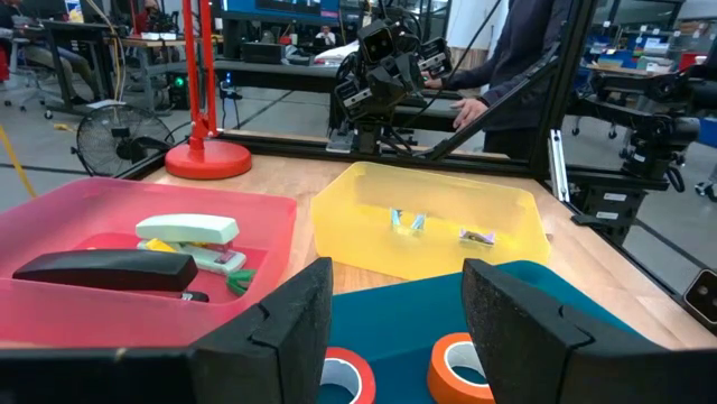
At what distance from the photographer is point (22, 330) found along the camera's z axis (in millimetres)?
277

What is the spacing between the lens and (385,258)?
1.297 feet

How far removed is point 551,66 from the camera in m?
0.683

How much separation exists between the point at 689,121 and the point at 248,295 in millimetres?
883

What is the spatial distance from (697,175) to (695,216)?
102.8 cm

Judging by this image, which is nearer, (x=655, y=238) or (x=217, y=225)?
(x=217, y=225)

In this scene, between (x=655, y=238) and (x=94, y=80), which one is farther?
(x=94, y=80)

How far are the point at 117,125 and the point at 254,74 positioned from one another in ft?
5.305

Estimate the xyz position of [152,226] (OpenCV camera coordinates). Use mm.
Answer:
(-224, 22, 387)

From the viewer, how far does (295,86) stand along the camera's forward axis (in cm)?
106.4

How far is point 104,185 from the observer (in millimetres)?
414

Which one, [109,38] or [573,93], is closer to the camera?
[573,93]

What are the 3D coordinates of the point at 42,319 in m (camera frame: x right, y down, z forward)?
(-0.239, 0.085, 0.269)

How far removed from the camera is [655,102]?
720mm

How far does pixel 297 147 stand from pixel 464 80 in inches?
27.25

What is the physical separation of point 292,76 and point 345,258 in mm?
780

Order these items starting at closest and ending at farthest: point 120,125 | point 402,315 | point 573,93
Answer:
point 402,315, point 573,93, point 120,125

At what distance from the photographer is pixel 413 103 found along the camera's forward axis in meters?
1.043

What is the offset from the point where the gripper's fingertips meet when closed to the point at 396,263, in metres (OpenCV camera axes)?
(0.027, 0.043, 0.283)

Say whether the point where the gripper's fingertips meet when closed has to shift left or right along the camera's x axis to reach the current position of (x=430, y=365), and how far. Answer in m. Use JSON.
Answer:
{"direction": "right", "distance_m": 0.042}

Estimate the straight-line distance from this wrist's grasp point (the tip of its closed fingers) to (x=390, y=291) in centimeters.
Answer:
18.0

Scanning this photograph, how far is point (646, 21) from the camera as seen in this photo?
454.1 cm

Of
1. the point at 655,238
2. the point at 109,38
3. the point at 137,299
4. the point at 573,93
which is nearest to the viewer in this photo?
the point at 137,299

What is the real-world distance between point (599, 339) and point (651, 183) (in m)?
0.916

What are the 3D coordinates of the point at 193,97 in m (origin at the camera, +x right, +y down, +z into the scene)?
(-0.288, -0.186, 0.618)

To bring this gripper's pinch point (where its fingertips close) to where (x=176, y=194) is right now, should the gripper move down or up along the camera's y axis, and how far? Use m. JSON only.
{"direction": "up", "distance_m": 0.032}

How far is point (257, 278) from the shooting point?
28.4cm
